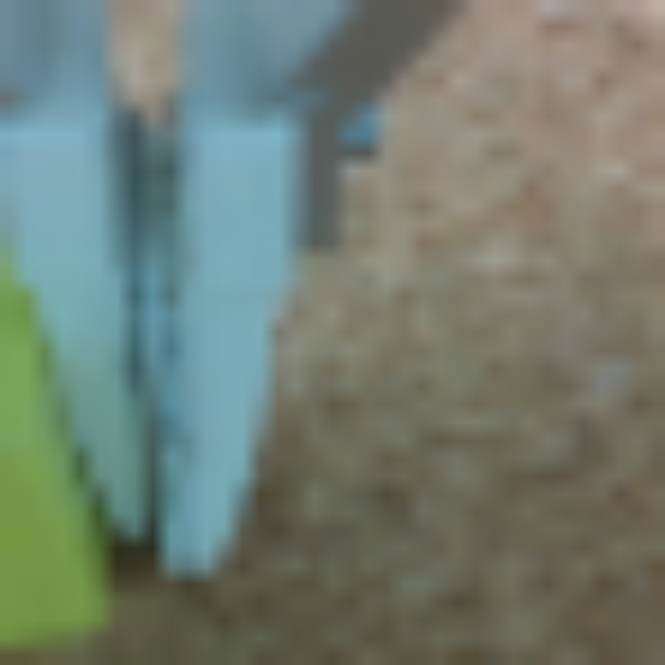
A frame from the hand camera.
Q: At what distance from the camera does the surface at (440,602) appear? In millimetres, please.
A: 178
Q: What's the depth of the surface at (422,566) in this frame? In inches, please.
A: 7.1
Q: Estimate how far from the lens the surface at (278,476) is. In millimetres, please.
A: 187
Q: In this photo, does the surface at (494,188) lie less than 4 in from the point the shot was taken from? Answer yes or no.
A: no
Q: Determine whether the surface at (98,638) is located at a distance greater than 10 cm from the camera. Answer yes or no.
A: yes
